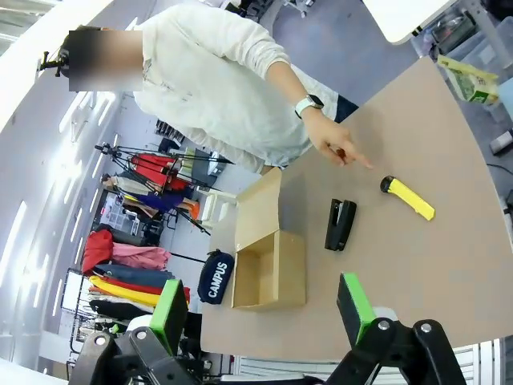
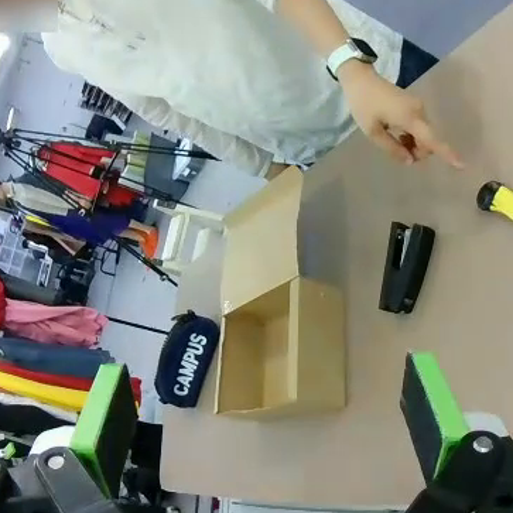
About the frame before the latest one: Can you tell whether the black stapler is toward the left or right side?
right
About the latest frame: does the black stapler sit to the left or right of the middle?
right
